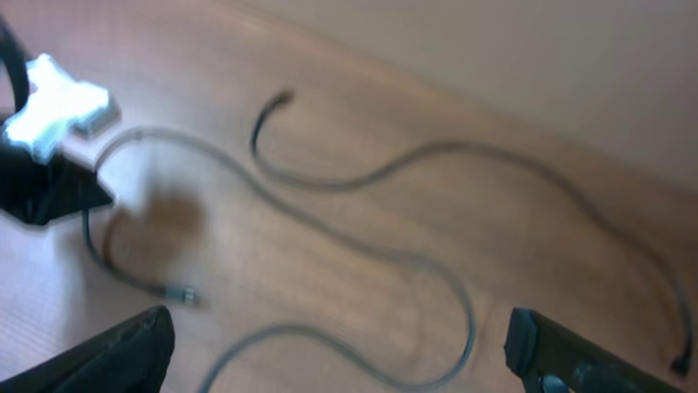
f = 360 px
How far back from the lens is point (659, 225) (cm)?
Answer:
About 51.4 centimeters from the camera.
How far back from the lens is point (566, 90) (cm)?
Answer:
About 48.9 centimeters from the camera.
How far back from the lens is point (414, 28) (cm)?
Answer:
About 49.6 centimeters from the camera.
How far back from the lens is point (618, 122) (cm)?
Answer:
About 50.1 centimeters from the camera.
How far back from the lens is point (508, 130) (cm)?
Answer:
About 54.7 centimeters from the camera.
